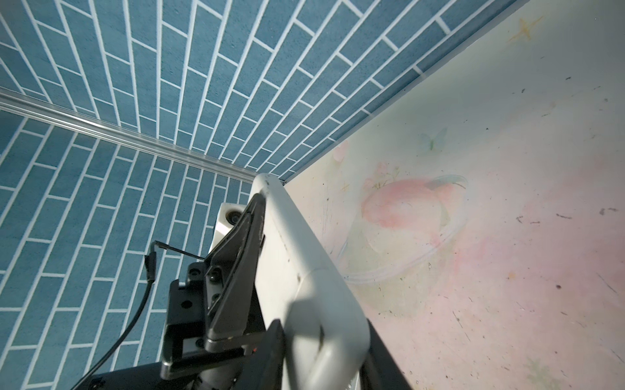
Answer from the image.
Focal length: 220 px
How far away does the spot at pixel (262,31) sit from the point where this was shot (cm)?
34.7 cm
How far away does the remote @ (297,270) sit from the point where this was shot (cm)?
9.3 cm
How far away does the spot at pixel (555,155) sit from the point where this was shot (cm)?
21.8 cm
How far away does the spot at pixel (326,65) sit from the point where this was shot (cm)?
39.6 cm
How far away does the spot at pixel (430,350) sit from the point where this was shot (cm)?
27.3 cm
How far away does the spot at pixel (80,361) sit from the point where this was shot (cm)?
45.8 cm
